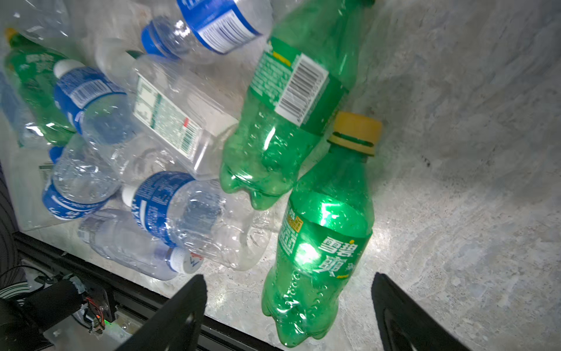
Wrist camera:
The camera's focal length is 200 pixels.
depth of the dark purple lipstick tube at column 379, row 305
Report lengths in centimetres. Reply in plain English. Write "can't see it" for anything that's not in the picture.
can't see it
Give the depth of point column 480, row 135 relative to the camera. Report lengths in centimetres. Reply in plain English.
In this image, the depth of point column 480, row 135 is roughly 12.8cm.
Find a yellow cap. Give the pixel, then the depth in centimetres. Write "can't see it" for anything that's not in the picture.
column 357, row 130, 11.6cm
